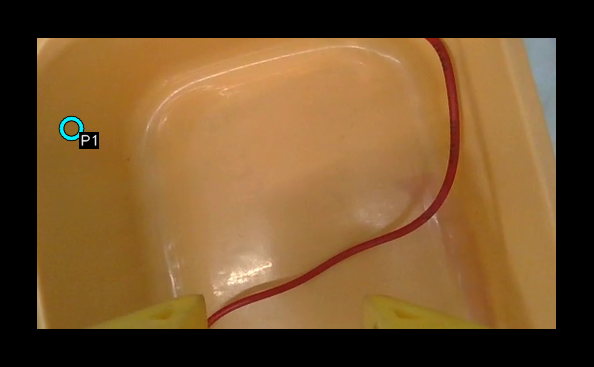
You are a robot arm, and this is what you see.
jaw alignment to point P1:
82 millimetres to the left, 24 millimetres up.
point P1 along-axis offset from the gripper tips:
70 millimetres.
